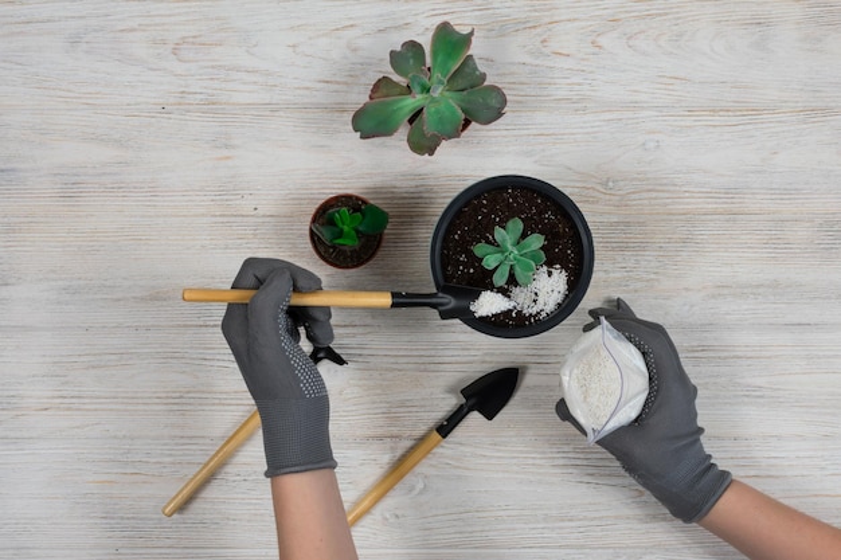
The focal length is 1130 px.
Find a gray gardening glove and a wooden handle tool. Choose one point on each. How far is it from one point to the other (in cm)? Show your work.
Gray gardening glove: at (661, 426), depth ≈ 94.9 cm
Wooden handle tool: at (343, 298), depth ≈ 89.0 cm
Gap across the image ≈ 28.5 cm
Depth gap = 94.9 - 89.0 = 5.9 cm
Straight-line distance = √(gap across the image² + depth gap²) = √(28.5² + 5.9²) = 29.1 cm
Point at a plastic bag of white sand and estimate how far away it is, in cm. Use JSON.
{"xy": [603, 382], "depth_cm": 90.4}
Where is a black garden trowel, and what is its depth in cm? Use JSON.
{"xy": [474, 400], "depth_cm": 99.5}
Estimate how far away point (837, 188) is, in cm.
100.8
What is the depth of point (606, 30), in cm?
100.7
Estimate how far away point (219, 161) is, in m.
1.017
